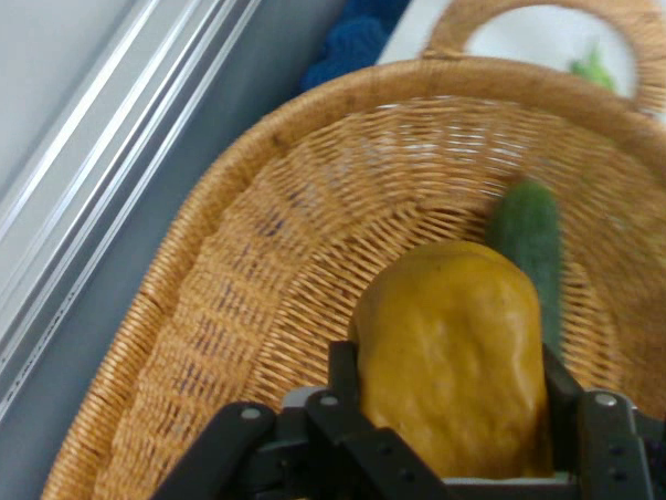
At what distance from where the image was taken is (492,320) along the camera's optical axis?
6.02 inches

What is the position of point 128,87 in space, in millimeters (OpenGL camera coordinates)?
(-146, 116, -480)

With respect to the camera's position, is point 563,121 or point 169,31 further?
point 169,31

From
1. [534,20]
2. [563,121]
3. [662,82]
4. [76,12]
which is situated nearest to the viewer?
[662,82]

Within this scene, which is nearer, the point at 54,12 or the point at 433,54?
the point at 433,54

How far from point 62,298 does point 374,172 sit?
0.820 ft

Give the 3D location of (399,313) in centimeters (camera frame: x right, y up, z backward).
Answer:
(1.6, -1.5, -16.0)

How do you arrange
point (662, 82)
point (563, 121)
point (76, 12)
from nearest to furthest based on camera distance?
1. point (662, 82)
2. point (563, 121)
3. point (76, 12)

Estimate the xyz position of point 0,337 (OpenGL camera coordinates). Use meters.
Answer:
(-0.212, -0.056, -0.427)

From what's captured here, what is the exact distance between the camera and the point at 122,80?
1.572 feet

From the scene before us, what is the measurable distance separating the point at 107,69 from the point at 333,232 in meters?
0.232

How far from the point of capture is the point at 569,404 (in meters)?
0.145

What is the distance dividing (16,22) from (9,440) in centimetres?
28.5

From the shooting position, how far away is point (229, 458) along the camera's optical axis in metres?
0.116

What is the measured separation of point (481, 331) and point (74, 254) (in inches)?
14.80

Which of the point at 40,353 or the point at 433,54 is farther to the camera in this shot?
the point at 40,353

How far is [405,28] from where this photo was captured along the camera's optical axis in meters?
0.423

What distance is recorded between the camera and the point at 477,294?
6.15 inches

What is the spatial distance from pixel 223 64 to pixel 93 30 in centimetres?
11.4

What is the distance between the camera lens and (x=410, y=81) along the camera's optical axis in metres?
0.315

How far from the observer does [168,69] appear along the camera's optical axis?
0.494 meters

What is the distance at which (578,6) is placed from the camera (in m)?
0.280

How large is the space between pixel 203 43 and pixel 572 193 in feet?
1.025
